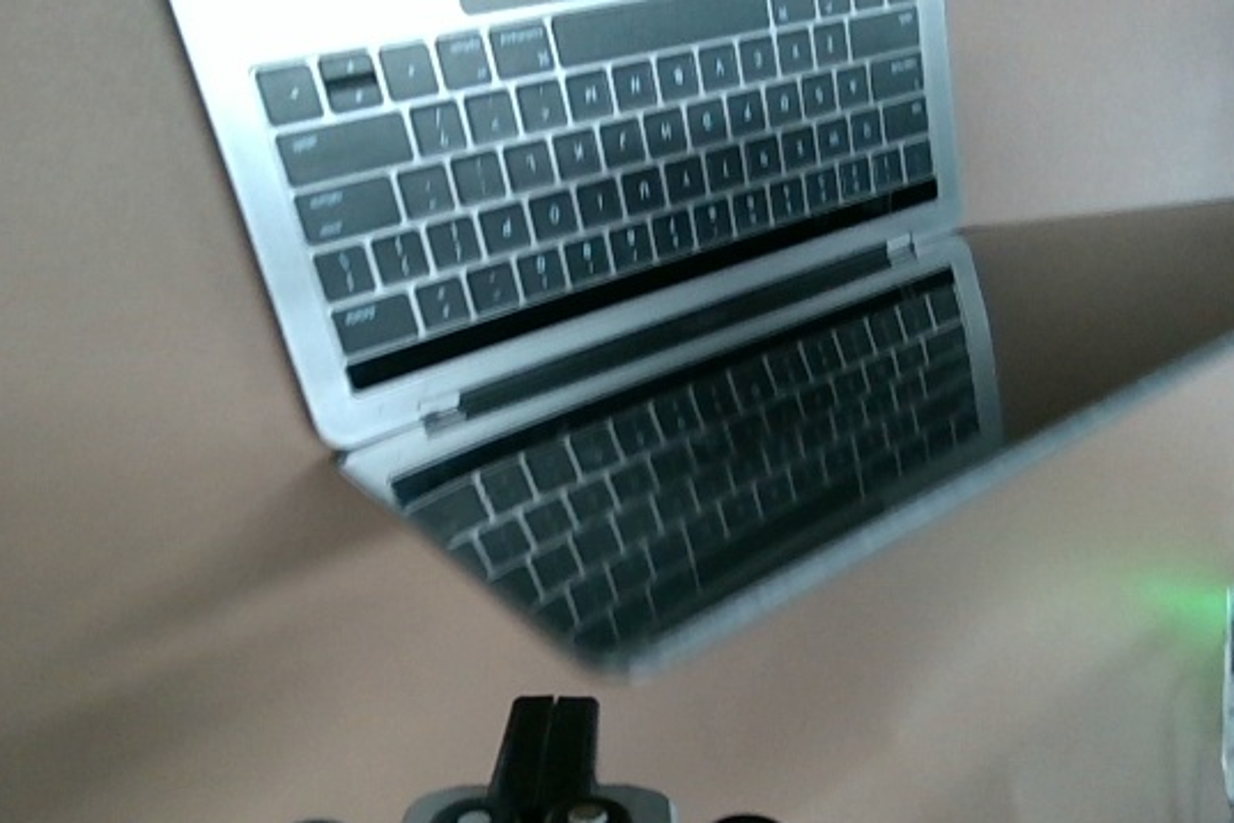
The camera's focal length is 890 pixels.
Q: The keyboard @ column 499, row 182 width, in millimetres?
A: 102
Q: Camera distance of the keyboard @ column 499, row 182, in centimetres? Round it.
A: 31
